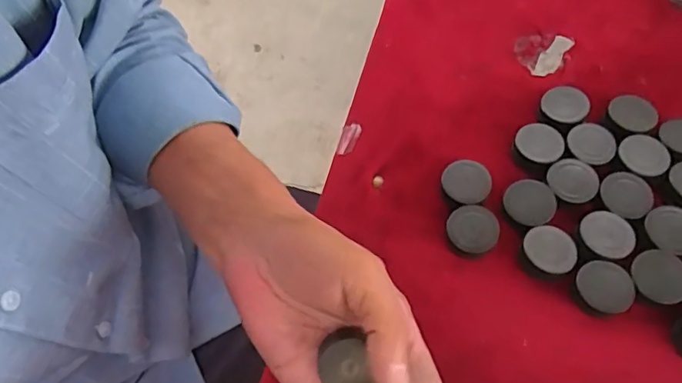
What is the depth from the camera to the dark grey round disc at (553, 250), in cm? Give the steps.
Opposite edges: (523, 250), (577, 250)
Real size across the view ≈ 3.4 cm
Apparent size = 577 - 523 = 54 px
Focal length ≈ 520 px
Depth = focal length × real size / apparent size = 520 × 3.4 / 54 = 32.7 cm
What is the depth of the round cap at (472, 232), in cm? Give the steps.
Opposite edges: (445, 229), (500, 229)
Real size across the view ≈ 3.5 cm
Apparent size = 500 - 445 = 55 px
Depth = focal length × real size / apparent size = 520 × 3.5 / 55 = 33.1 cm
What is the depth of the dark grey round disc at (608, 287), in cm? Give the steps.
Opposite edges: (576, 286), (634, 286)
Real size across the view ≈ 3.6 cm
Apparent size = 634 - 576 = 58 px
Depth = focal length × real size / apparent size = 520 × 3.6 / 58 = 32.3 cm
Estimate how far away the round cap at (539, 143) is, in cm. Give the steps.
Opposite edges: (514, 143), (565, 143)
Real size across the view ≈ 3.5 cm
Apparent size = 565 - 514 = 51 px
Depth = focal length × real size / apparent size = 520 × 3.5 / 51 = 35.7 cm
